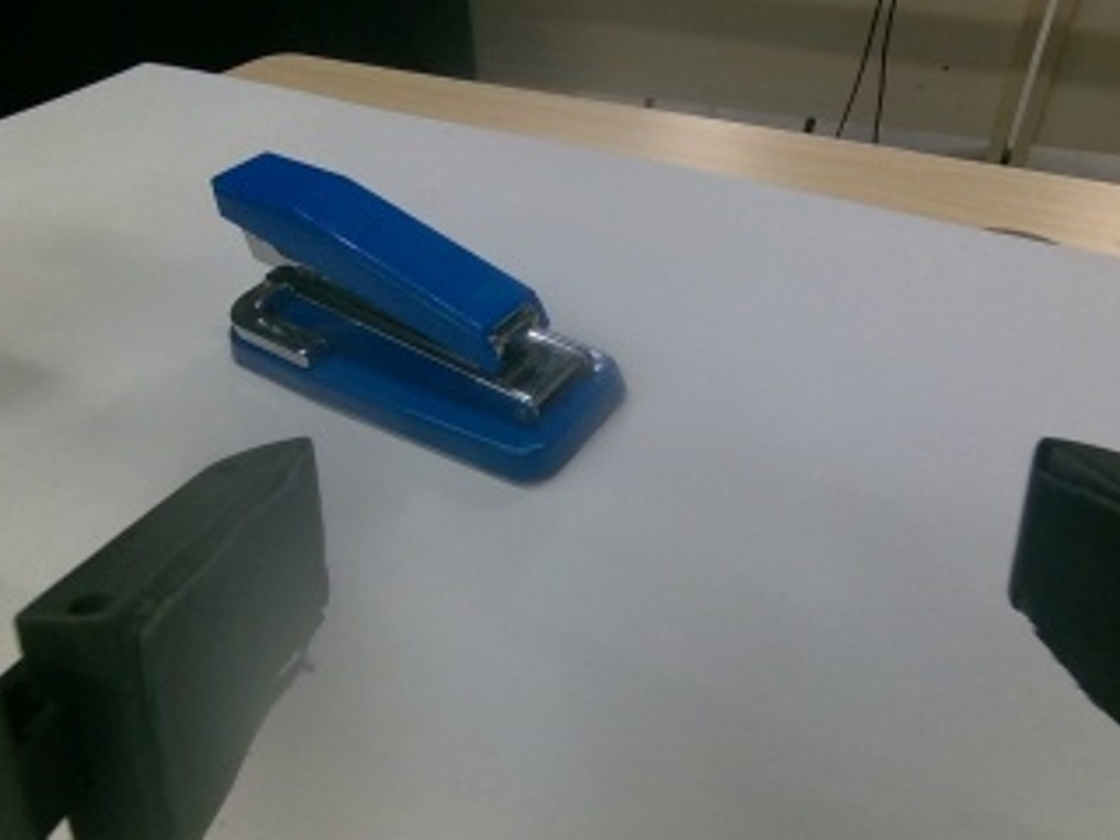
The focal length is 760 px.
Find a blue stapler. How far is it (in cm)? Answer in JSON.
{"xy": [383, 323], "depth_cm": 22.3}
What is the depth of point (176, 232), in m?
0.328
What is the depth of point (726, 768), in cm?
14.6
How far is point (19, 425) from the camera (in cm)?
24.0
